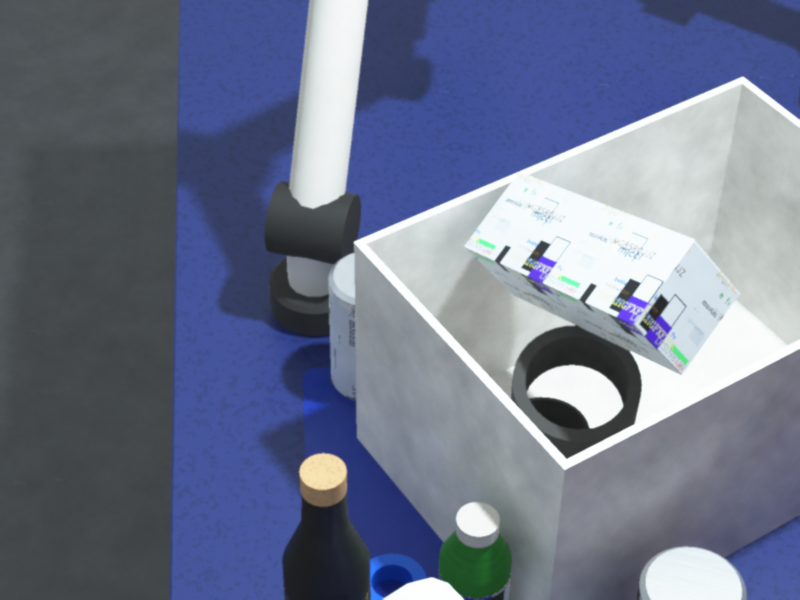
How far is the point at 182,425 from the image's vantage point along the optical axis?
1421 millimetres

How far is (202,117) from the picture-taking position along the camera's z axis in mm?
1718

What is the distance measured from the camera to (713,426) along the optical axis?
1.182 meters

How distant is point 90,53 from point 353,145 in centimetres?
147.0

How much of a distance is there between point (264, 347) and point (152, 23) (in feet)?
5.713

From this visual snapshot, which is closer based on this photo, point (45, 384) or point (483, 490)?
point (483, 490)

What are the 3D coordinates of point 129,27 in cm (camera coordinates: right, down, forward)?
(-49.4, -49.8, 309.6)

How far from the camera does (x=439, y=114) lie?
1.725 m

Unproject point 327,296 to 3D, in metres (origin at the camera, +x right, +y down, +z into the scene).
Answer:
(-0.063, -0.003, 1.483)

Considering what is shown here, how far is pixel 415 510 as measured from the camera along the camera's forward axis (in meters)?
1.357

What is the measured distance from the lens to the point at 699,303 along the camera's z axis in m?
1.170

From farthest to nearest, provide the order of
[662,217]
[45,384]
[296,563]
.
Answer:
[45,384], [662,217], [296,563]

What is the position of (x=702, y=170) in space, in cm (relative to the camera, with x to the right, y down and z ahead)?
(25.8, -11.1, 144.7)

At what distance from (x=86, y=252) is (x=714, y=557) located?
5.429 ft

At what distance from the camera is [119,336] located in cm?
253.0

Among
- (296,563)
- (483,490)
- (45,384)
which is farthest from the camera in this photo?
(45,384)

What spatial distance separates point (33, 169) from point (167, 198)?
0.239m

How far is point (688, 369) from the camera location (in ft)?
4.811

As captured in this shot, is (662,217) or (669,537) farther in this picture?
(662,217)

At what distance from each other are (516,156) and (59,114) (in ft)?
4.687

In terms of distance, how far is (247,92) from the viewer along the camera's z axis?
1.749 meters

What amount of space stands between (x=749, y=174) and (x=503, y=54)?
433 mm

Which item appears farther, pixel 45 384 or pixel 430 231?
pixel 45 384
